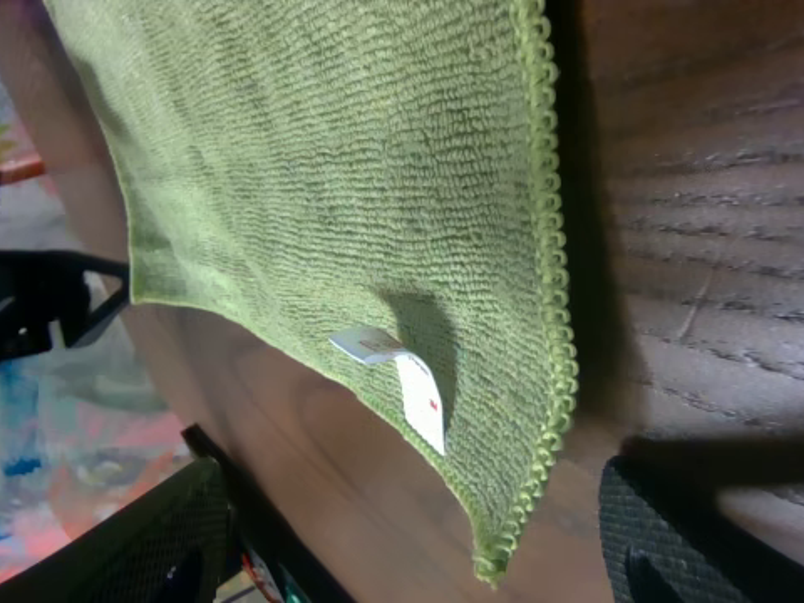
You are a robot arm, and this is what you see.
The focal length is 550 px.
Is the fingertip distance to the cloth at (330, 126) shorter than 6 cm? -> No.
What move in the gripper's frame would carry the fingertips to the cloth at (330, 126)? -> 1.6 cm left, 5.7 cm up, 4.7 cm forward.
